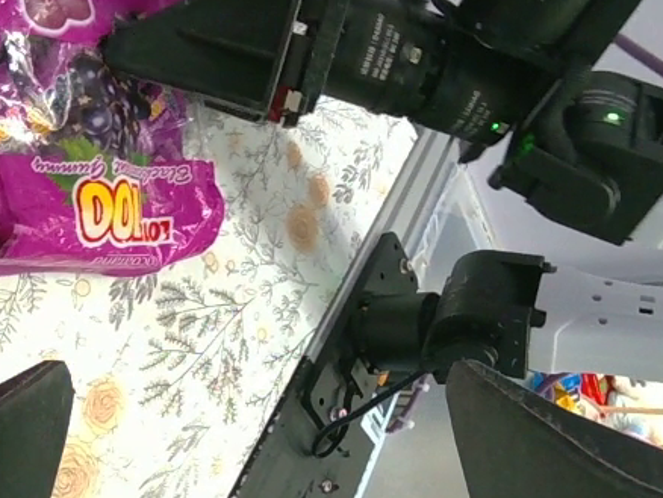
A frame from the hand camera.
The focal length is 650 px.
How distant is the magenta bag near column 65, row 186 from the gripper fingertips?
0.154 m
